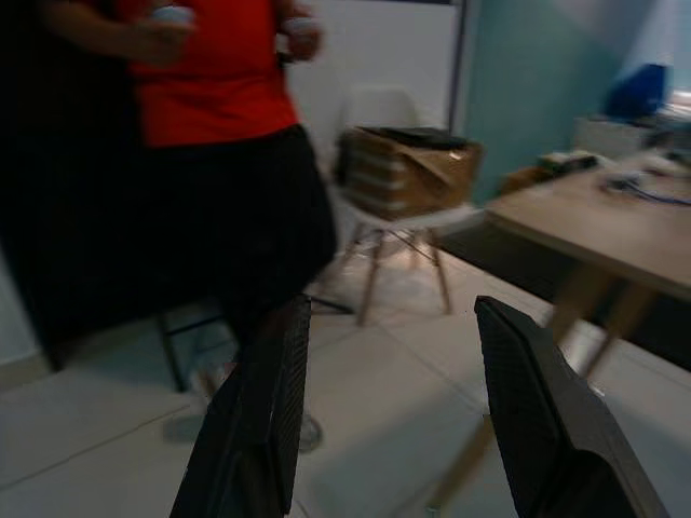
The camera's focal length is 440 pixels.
The spot at pixel (140, 72) is at a depth of 843 millimeters.
The spot at pixel (184, 153) is at a depth of 885 millimeters.
The camera sees the spot at pixel (180, 113) at a depth of 865 millimeters.
The distance between the lens and the spot at pixel (5, 254) is 987 millimeters.
In camera coordinates, the spot at pixel (12, 354) has a depth of 1099 millimeters.
Looking through the camera, the spot at pixel (239, 137) is about 898 millimeters away.
The spot at pixel (180, 113) and the spot at pixel (5, 254) are 539 millimeters apart.
